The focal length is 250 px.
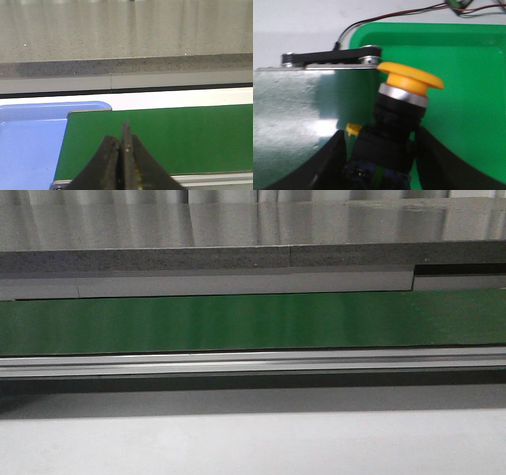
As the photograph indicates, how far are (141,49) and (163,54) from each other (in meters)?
0.063

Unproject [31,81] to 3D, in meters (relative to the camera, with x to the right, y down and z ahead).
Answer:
(-0.226, -0.032, 0.601)

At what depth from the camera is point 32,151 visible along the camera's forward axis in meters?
0.456

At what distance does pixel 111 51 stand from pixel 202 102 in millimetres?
244

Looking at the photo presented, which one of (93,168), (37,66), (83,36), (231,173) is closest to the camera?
(93,168)

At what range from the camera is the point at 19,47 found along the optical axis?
0.642m

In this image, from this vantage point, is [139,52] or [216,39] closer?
[139,52]

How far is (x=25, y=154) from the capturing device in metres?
0.450

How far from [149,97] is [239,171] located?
12.06 inches

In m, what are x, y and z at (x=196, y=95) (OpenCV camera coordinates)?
(0.166, 0.000, 0.610)

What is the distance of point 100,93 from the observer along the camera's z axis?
2.074 feet

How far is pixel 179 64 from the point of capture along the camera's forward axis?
0.597m

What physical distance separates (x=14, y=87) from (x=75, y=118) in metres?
0.259

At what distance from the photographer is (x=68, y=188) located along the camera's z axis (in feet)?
0.245

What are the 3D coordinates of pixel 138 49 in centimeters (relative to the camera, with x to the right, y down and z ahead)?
(2.9, -11.2, 62.5)

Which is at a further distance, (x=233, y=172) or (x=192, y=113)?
(x=192, y=113)

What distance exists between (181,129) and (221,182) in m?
0.097

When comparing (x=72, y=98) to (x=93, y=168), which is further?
(x=72, y=98)

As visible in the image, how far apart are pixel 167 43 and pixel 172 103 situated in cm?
16.5

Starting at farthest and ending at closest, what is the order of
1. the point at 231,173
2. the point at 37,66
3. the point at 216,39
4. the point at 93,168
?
the point at 216,39, the point at 37,66, the point at 231,173, the point at 93,168

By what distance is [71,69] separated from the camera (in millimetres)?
587

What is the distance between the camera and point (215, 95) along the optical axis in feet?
1.992

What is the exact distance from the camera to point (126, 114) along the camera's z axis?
0.440 meters
